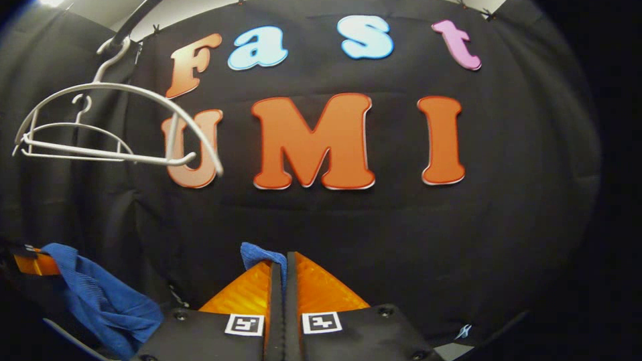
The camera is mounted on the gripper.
### Calculate the distance from the spot at (420, 258) to the spot at (391, 100). Measure in cm. Leave out the unit.
58.5

### What's the range from the camera to the spot at (445, 92)? Measure in cm. Leave out the unit.
57.2

### Given the spot at (217, 229) and the spot at (391, 100), return the one closer to the camera.
spot at (391, 100)

### How far is the spot at (420, 258) from where the picture was taken? Measure in cm. Leave out the unit.
63.5

### If I'm looking through this camera, how far away is the spot at (281, 18)? Measure in cm. Leave out the unit.
61.2

### So how far is the spot at (343, 215) from the spot at (254, 82)? Measure in cm. Leave out the unit.
57.8

